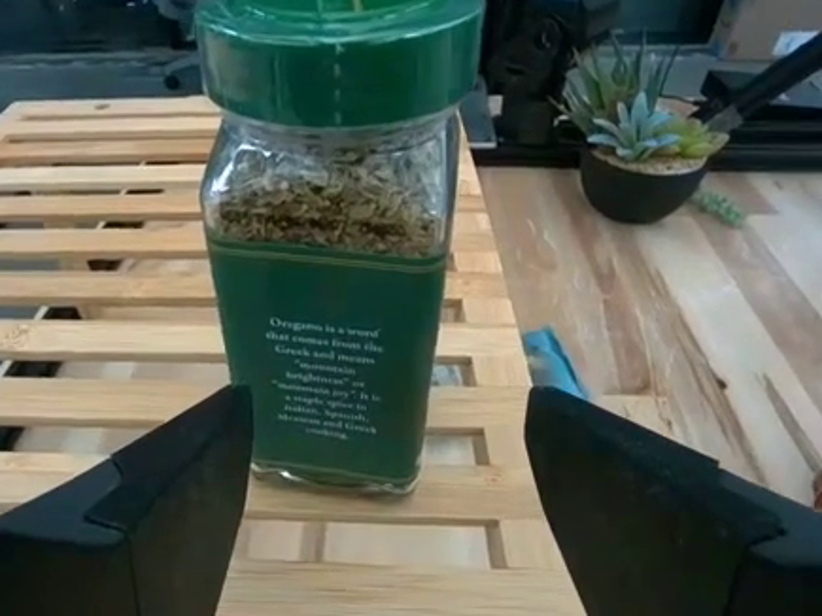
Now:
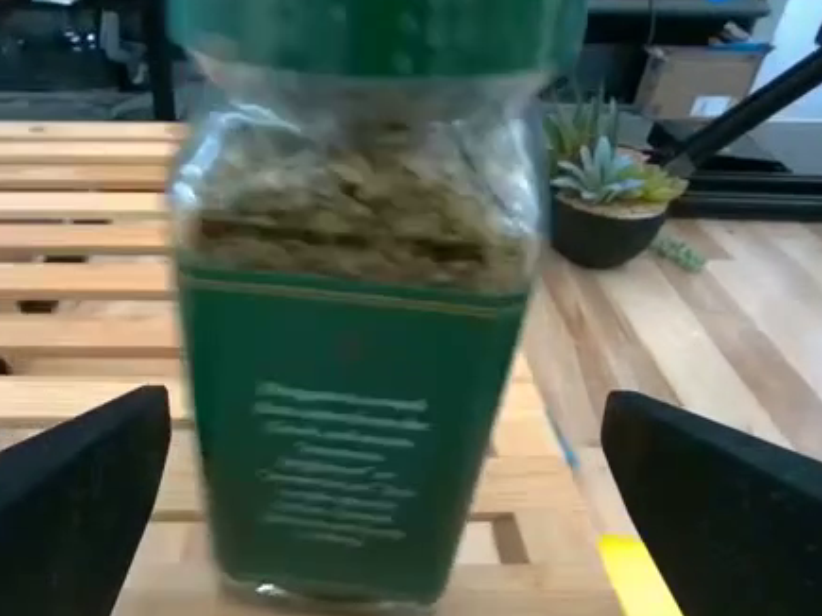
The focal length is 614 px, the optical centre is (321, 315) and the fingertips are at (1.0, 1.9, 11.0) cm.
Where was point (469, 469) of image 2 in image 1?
[420, 381]
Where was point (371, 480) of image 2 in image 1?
[348, 388]
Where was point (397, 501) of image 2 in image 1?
[367, 404]
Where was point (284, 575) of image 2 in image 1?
[294, 462]
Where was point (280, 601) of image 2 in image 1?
[294, 484]
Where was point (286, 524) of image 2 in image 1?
[292, 422]
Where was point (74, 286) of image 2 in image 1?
[134, 247]
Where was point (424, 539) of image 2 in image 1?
[390, 434]
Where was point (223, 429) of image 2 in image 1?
[244, 353]
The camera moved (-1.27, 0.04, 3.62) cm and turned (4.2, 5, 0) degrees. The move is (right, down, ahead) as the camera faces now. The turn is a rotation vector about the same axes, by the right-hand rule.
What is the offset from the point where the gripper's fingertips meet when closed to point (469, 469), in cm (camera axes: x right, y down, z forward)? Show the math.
In image 1: (420, 381)
Lens distortion: small
Corrected for the turn = (420, 381) rotated by (-4.2, -5, 0) degrees = (366, 426)
Disparity in x = 366 − 469 = -103 px
Pixels from centre = 366 − 321 = 45 px
Depth = (focal length × move right − pixels from centre × move ahead) ÷ disparity = (614 × (-1.27) − 45 × 3.62) ÷ (-103) = (-779.78 − 162.9) ÷ (-103) = -942.68 ÷ (-103) = 9.2 cm
Right of the camera = (x − centre x) × depth ÷ focal length = (469 − 321) × 9.2 ÷ 614 = 2.2 cm
Down from the camera = (y − centre y) × depth ÷ focal length = (469 − 315) × 9.2 ÷ 614 = 2.3 cm
From the fingertips = (right, down, depth) − fingertips = (2.2, 2.3, 9.2) − (1.0, 1.9, 11.0) = (1.2, 0.4, -1.8) cm
If I closed now, would that point be between the fingertips? yes
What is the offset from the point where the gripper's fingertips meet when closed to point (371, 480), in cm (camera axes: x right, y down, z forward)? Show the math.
In image 1: (348, 388)
Lens distortion: small
Corrected for the turn = (348, 388) rotated by (-4.2, -5, 0) degrees = (294, 434)
Disparity in x = 294 − 371 = -77 px
Pixels from centre = 294 − 321 = -27 px
Depth = (focal length × move right − pixels from centre × move ahead) ÷ disparity = (614 × (-1.27) − (-27) × 3.62) ÷ (-77) = (-779.78 − (-97.74)) ÷ (-77) = -682.04 ÷ (-77) = 8.9 cm
Right of the camera = (x − centre x) × depth ÷ focal length = (371 − 321) × 8.9 ÷ 614 = 0.7 cm
Down from the camera = (y − centre y) × depth ÷ focal length = (480 − 315) × 8.9 ÷ 614 = 2.4 cm
From the fingertips = (right, down, depth) − fingertips = (0.7, 2.4, 8.9) − (1.0, 1.9, 11.0) = (-0.3, 0.5, -2.1) cm
If I closed now, would that point be between the fingertips? yes
